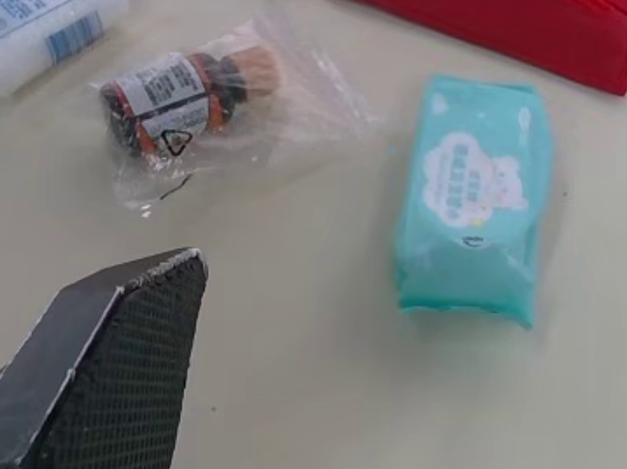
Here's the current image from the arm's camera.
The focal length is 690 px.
- the spot at pixel [400, 44] camera distance: 288 mm.
- sensor-to-spot at pixel [95, 168] distance: 249 mm.
- camera depth of the spot at pixel [379, 350]: 207 mm.
- measured depth of the spot at pixel [512, 415]: 196 mm.
- the spot at pixel [104, 405] camera distance: 68 mm.
- real distance the spot at pixel [512, 415] to the spot at pixel [452, 144]: 86 mm.
- the spot at pixel [452, 144] camera depth: 217 mm.
- distance from camera to the spot at pixel [140, 170]: 248 mm.
